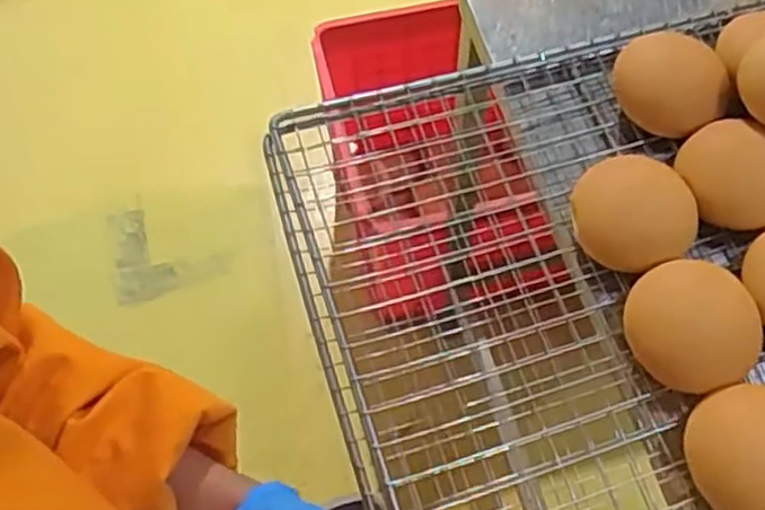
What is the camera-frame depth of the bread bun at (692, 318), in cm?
59.9
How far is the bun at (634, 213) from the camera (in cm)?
64.4
